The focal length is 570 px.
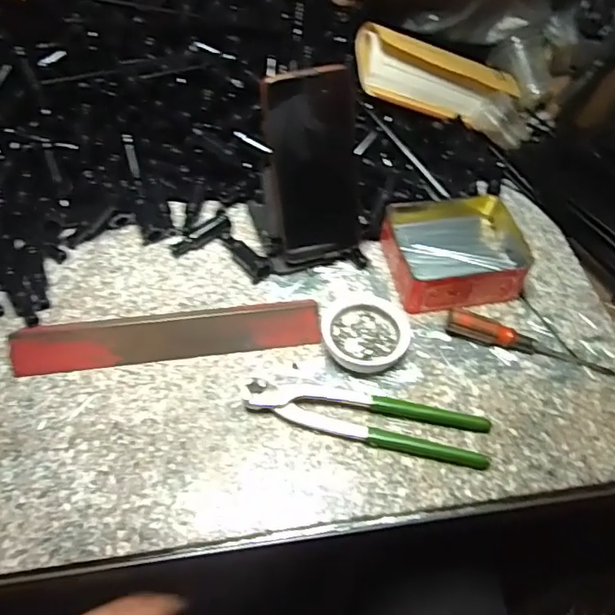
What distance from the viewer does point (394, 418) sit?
0.48 m

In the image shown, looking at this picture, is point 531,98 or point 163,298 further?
point 531,98

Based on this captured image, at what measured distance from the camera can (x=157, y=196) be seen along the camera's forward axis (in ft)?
1.98

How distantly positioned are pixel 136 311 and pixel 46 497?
0.580 feet

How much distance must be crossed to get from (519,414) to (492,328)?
0.256 feet

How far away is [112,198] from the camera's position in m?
0.58

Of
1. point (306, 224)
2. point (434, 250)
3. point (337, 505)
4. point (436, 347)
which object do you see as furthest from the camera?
point (306, 224)

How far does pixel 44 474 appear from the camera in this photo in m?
0.44

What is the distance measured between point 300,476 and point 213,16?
18.39 inches

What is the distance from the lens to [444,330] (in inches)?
20.89

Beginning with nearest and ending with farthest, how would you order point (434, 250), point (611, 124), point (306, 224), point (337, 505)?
1. point (337, 505)
2. point (434, 250)
3. point (611, 124)
4. point (306, 224)

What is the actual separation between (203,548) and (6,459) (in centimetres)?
17.0

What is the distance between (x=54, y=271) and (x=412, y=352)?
34.9 cm

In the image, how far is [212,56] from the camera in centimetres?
58.8

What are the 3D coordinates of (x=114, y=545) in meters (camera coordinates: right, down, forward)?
(-0.138, 0.169, 0.408)

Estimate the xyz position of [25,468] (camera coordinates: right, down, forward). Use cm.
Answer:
(-21.7, 12.4, 44.0)

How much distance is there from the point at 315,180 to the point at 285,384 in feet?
1.94

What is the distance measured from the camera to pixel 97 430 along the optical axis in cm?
45.8

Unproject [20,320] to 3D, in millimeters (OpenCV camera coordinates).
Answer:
(-262, 12, 522)

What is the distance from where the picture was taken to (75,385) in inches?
19.04

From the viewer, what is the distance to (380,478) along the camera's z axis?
17.53 inches

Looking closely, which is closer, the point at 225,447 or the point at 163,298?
the point at 225,447

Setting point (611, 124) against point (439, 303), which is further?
point (611, 124)
